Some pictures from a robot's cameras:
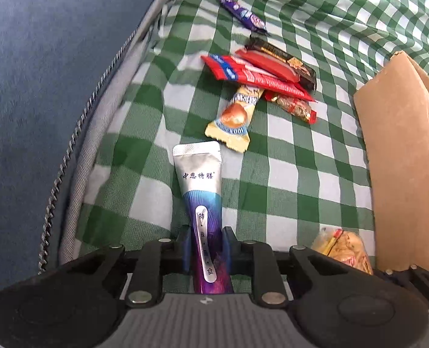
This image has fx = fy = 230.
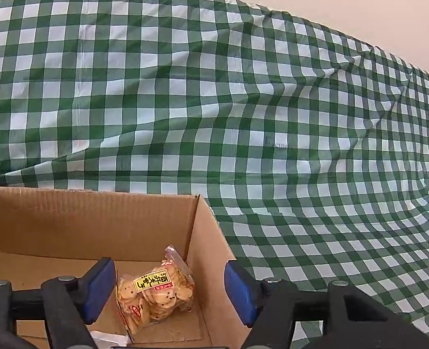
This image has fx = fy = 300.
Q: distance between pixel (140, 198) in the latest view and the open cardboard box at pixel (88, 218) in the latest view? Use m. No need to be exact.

0.07 meters or so.

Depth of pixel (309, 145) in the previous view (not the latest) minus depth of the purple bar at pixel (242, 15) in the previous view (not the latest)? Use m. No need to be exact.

About -0.06 meters.

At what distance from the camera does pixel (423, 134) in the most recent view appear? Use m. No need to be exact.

About 0.83 meters.

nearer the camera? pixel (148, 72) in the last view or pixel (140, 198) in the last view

pixel (140, 198) in the last view

